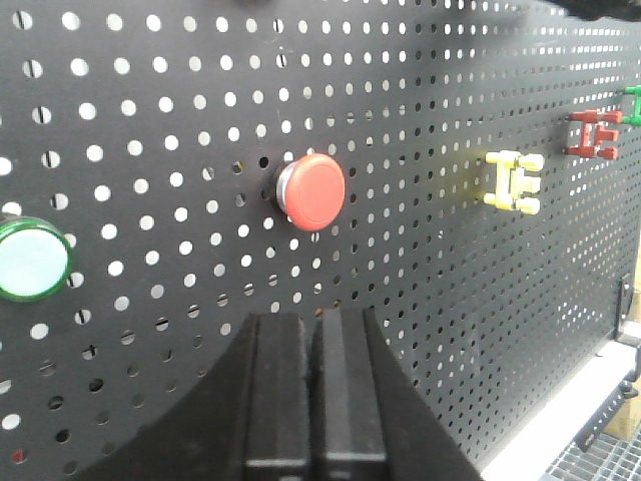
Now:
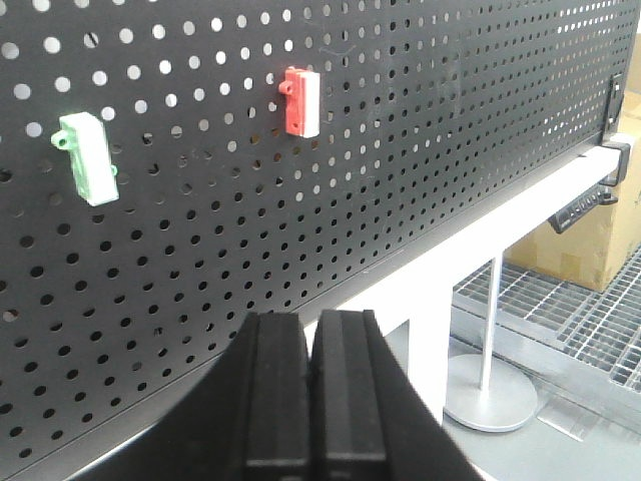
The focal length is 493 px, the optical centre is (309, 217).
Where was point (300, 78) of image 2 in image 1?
hidden
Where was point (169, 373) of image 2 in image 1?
out of view
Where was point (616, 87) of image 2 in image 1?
[626, 286]
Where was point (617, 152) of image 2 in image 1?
[632, 351]
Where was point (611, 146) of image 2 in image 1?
[626, 342]
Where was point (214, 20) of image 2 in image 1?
hidden
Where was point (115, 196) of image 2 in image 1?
out of view
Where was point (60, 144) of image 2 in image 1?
out of view
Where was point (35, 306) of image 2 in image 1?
out of view
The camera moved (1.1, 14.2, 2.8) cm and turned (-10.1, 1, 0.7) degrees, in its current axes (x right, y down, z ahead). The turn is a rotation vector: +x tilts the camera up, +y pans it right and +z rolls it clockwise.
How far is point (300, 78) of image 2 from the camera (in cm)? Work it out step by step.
Match in image 1: hidden, so can't triangulate
Depth ~ 28.0 cm
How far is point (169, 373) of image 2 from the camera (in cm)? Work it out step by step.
Match in image 1: out of view, so can't triangulate
Depth ~ 30.1 cm
